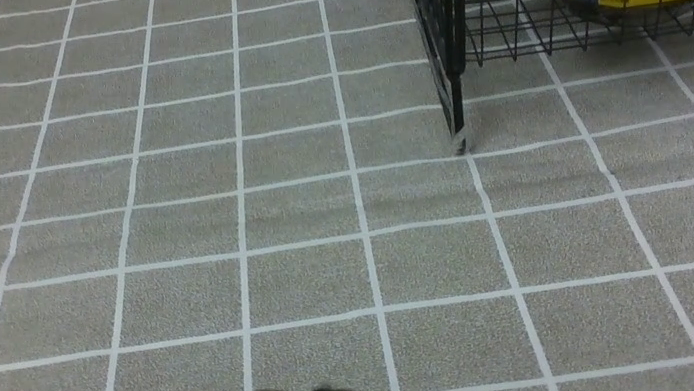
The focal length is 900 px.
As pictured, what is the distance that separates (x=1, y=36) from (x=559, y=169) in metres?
0.33

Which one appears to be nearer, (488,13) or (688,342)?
(688,342)

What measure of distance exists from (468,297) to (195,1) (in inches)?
10.89

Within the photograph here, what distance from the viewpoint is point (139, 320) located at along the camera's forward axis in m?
0.33

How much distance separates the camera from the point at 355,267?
0.34 meters

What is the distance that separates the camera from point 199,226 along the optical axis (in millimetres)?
367

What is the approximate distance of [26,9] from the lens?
534 mm

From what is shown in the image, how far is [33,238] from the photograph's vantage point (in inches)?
14.61

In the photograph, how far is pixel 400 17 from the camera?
480 millimetres

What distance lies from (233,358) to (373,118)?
14.7 centimetres

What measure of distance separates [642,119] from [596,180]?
46 millimetres

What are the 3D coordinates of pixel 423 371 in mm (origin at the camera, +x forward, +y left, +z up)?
(300, -25, -59)

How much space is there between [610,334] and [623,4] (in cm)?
17.0

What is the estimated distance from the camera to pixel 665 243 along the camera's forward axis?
1.103 feet

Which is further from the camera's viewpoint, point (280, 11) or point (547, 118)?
point (280, 11)

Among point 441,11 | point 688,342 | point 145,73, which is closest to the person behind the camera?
point 688,342

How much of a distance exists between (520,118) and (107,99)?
0.20 m

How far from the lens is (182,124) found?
42.6 cm

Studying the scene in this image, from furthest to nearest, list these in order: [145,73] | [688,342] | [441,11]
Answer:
[145,73], [441,11], [688,342]

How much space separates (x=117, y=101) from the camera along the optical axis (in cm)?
44.7

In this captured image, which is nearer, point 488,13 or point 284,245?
point 284,245

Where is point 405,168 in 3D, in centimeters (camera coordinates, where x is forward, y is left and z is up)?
(38.3, -2.4, 1.1)

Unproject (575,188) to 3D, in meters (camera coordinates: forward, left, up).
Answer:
(0.364, -0.090, 0.003)
